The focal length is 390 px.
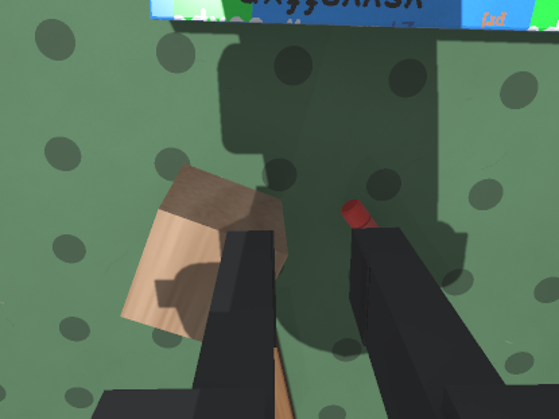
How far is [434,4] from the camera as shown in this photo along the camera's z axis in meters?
0.12

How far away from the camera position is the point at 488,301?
0.21 meters

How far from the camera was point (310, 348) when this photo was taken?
22.2cm

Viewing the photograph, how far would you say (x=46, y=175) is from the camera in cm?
17.2

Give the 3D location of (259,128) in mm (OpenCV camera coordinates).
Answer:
(-9, -35, 168)

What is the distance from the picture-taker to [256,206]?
0.17 m

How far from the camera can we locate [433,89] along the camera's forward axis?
0.16 m

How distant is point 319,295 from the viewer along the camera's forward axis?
0.21m

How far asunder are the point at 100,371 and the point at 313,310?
121 mm

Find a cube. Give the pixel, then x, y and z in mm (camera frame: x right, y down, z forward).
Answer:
(195, 249), at (-29, 13, 138)

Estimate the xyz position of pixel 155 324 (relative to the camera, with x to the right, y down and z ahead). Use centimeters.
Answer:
(-4.7, 4.2, 15.1)

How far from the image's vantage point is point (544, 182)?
0.19 meters
